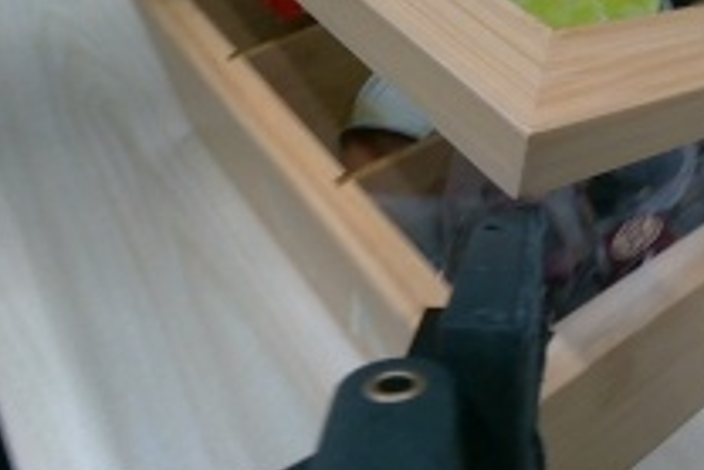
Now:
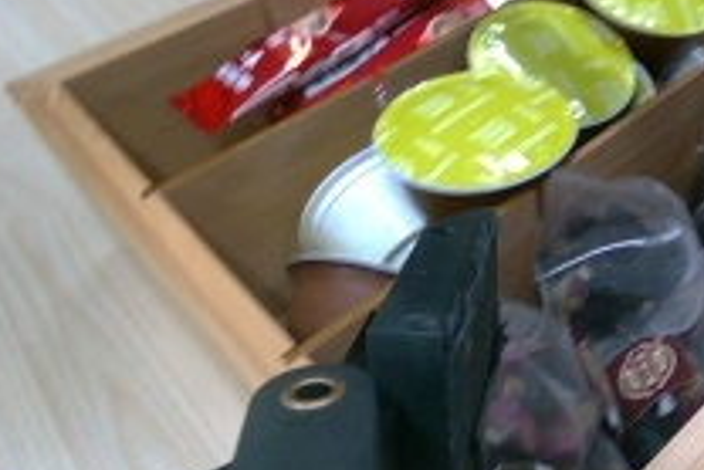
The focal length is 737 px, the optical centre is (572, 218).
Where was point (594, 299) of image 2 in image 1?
[601, 180]
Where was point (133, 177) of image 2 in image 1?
[222, 45]
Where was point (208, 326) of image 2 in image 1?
[277, 155]
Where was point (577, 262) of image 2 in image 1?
hidden
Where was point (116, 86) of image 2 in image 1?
out of view
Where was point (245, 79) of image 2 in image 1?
out of view
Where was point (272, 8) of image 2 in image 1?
out of view
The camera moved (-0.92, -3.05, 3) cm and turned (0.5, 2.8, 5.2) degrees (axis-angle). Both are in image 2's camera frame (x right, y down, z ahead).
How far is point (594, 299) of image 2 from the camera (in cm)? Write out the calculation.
Match in image 1: (601, 180)
Lens distortion: small
Without the rotation = (601, 180) rotated by (-0.5, -2.8, -5.2) degrees = (562, 186)
Disparity in y = 186 − 299 = -113 px
Pixels from centre = 186 − 218 = -32 px
Depth = (focal length × move down − pixels from centre × move ahead) ÷ disparity = (737 × (-3.05) − (-32) × 3) ÷ (-113) = (-2247.85 − (-96)) ÷ (-113) = -2151.85 ÷ (-113) = 19.0 cm
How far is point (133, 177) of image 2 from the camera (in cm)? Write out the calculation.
Match in image 1: (222, 45)
Lens distortion: small
Without the rotation = (222, 45) rotated by (-0.5, -2.8, -5.2) degrees = (163, 82)
Disparity in y = 82 − 177 = -95 px
Pixels from centre = 82 − 218 = -136 px
Depth = (focal length × move down − pixels from centre × move ahead) ÷ disparity = (737 × (-3.05) − (-136) × 3) ÷ (-95) = (-2247.85 − (-408)) ÷ (-95) = -1839.85 ÷ (-95) = 19.4 cm
